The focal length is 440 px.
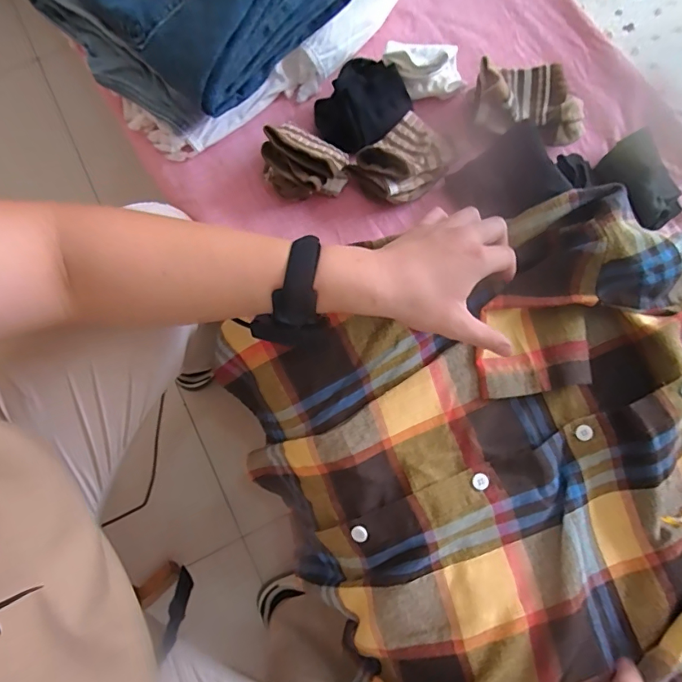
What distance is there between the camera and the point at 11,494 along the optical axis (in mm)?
293

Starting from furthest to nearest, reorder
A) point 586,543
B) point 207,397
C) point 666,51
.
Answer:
1. point 207,397
2. point 666,51
3. point 586,543

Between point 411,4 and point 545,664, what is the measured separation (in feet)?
2.403

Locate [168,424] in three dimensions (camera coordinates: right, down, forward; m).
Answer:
(-0.361, 0.174, 0.924)

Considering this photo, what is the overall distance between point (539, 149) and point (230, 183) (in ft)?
1.074

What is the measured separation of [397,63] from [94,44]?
1.079 ft

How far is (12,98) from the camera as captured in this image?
41.45 inches

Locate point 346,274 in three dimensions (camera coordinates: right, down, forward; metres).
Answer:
(0.004, -0.052, 0.345)

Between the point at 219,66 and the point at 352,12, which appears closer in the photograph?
the point at 219,66

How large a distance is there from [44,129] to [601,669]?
57.79 inches

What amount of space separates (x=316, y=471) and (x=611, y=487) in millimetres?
291

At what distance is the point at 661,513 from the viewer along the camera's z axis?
0.412 m

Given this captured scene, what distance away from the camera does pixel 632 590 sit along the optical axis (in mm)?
408

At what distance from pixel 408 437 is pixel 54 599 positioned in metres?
0.312

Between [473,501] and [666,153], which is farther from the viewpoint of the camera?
[666,153]

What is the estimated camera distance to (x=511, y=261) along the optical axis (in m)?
0.407

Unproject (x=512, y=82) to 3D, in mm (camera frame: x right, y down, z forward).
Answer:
(201, -304, 519)

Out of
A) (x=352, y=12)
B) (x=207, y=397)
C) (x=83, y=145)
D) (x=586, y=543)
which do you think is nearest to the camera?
(x=586, y=543)

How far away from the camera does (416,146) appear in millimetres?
502

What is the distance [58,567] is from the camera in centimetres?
32.7

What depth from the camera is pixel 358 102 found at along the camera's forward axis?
1.590 feet

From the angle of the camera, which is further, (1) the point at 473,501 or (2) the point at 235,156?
(2) the point at 235,156

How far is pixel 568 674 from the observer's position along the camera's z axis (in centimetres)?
38.2
